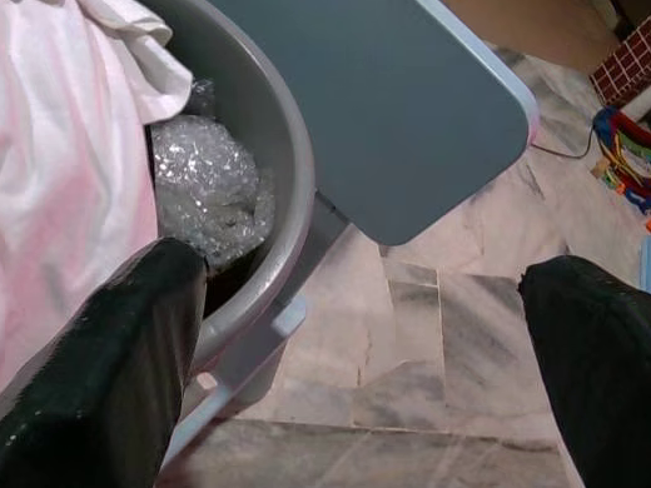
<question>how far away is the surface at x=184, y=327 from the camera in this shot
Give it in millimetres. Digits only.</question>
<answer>86</answer>
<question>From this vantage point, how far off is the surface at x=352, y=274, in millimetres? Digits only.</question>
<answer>1066</answer>
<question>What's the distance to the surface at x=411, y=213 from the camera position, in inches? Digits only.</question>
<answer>17.4</answer>
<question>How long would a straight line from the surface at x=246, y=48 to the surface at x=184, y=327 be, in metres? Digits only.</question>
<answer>0.299</answer>
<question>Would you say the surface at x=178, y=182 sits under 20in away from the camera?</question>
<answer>yes</answer>
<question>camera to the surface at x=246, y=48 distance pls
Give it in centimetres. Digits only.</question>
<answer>34.5</answer>
